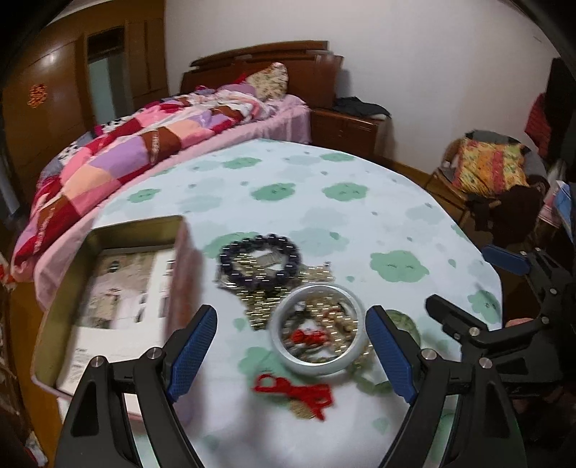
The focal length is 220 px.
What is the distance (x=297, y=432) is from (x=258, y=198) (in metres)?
0.282

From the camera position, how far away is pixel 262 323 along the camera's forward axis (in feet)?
0.576

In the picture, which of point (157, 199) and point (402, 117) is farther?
point (402, 117)

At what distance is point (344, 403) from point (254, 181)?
0.319 meters

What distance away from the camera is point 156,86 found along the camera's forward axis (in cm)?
216.6

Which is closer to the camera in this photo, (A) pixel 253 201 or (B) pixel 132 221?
(B) pixel 132 221

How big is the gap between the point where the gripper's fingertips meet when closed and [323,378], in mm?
69

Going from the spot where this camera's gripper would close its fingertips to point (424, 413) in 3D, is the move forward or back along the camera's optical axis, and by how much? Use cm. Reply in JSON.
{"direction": "back", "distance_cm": 8.8}

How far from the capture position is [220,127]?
1.013 m

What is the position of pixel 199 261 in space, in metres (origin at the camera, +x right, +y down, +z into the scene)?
(-0.099, 0.015, 0.228)

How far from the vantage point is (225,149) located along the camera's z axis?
1.403 feet

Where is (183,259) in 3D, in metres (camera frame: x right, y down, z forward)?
(-0.098, 0.010, 0.185)

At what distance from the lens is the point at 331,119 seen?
4.522 feet

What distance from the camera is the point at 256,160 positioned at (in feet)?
1.272

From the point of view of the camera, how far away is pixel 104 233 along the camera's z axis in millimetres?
206

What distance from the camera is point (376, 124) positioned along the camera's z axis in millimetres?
1237

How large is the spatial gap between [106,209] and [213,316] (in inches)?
14.56

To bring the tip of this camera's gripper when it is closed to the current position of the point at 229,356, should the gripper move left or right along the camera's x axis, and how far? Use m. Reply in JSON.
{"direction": "left", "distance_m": 0.048}

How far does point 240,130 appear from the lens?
106.8cm

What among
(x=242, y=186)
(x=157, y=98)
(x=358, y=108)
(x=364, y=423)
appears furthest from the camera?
(x=157, y=98)

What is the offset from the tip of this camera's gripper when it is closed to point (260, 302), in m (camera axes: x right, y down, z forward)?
(-0.025, 0.011, 0.052)

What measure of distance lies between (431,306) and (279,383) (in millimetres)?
121

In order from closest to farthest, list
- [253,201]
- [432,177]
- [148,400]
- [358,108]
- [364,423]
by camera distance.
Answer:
[148,400] → [364,423] → [253,201] → [432,177] → [358,108]

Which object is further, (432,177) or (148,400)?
(432,177)

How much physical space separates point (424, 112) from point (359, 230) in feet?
5.653

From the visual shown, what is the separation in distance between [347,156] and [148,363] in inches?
17.39

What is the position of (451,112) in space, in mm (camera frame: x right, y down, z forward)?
(1232, -1043, 1115)
